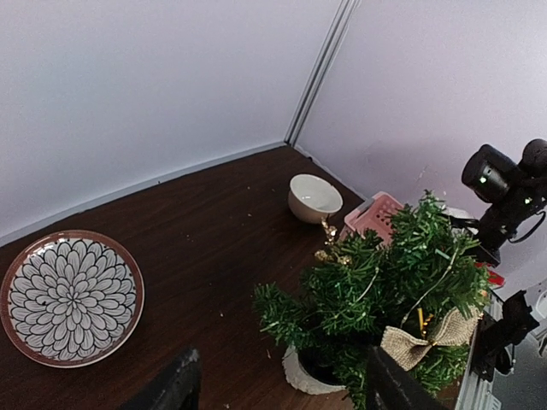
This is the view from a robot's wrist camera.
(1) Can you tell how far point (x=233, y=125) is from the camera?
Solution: About 66.3 centimeters.
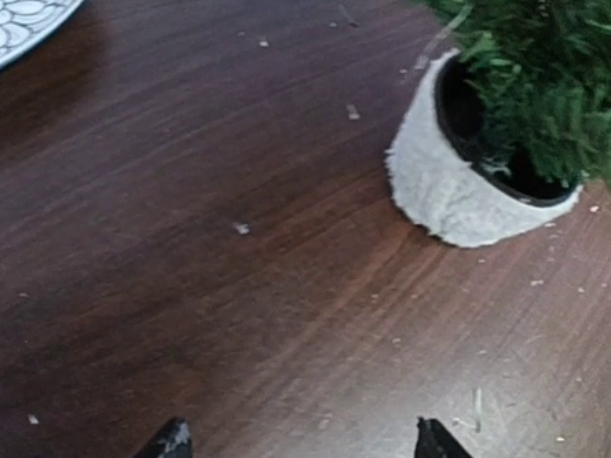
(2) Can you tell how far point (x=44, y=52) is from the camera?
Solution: About 23.6 centimeters.
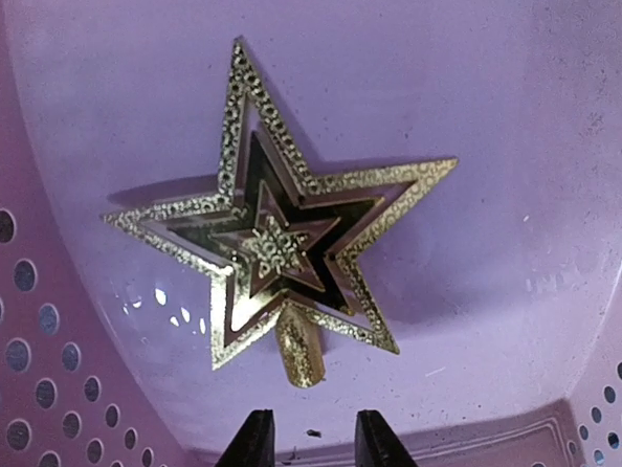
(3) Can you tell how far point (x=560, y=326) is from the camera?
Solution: About 10.7 centimeters.
